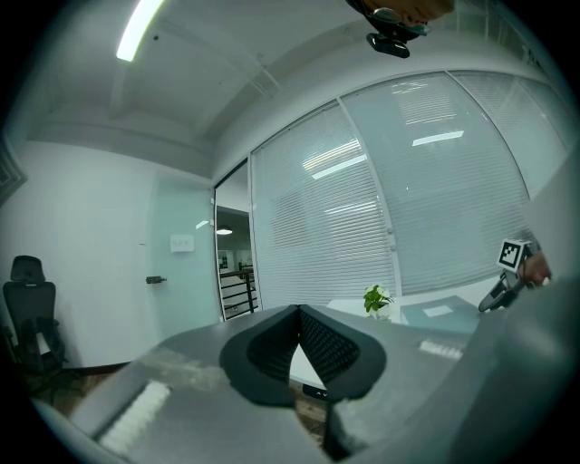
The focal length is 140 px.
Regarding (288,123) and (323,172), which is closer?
(323,172)

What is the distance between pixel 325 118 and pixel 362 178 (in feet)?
2.220

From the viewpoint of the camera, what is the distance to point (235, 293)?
2350mm

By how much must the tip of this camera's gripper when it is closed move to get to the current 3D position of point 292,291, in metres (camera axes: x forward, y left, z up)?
(0.898, 0.016, -0.383)

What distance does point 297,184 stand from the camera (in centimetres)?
105.1

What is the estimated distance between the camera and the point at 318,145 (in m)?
0.967

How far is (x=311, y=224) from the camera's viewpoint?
3.157 ft

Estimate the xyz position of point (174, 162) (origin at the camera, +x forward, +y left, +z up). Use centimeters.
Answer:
(143.7, 167.7, 101.9)

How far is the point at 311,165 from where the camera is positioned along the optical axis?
994 mm

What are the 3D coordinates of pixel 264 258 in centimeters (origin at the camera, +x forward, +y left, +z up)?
(119.0, 25.9, -21.4)

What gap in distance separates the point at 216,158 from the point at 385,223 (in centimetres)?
248.3

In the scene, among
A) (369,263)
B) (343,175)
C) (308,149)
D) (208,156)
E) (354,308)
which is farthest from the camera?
(208,156)

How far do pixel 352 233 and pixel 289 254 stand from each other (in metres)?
0.492

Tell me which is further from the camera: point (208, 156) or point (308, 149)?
point (208, 156)

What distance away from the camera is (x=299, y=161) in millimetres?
1057

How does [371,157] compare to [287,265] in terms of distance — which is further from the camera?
[287,265]

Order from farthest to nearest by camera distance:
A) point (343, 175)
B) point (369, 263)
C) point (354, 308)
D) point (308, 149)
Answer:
point (308, 149)
point (343, 175)
point (369, 263)
point (354, 308)

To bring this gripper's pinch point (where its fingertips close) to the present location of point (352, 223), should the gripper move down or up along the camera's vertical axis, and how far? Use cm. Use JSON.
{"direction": "up", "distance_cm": 12.4}

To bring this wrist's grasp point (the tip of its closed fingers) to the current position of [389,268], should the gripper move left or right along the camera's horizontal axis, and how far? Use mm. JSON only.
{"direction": "right", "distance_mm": 530}

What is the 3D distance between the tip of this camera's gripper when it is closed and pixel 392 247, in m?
0.759

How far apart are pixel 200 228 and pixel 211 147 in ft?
4.979

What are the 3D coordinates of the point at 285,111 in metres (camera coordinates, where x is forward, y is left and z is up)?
(1.143, 0.087, 1.297)

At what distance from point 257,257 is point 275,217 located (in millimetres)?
412

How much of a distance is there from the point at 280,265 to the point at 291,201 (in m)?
0.518

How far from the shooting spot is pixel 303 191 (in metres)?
1.018

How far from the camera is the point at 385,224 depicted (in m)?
0.690

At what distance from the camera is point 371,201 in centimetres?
74.5
